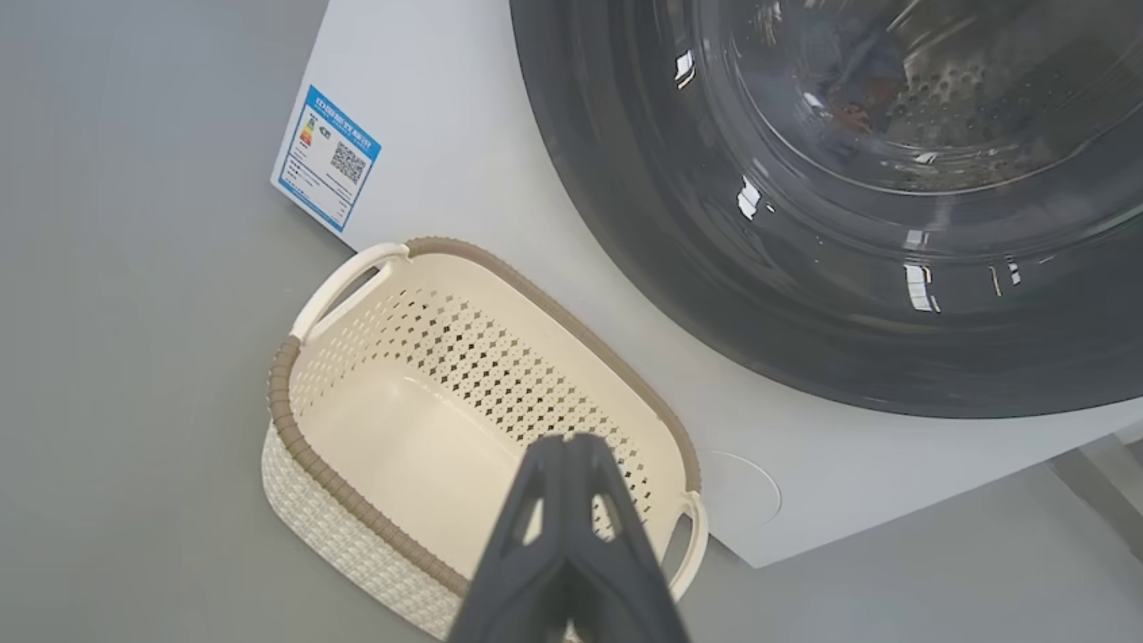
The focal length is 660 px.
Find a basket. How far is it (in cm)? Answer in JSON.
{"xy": [434, 368], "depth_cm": 56.2}
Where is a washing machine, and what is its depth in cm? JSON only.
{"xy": [950, 145], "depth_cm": 39.6}
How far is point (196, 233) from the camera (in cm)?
51.5
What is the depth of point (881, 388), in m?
0.42
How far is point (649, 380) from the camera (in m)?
0.54
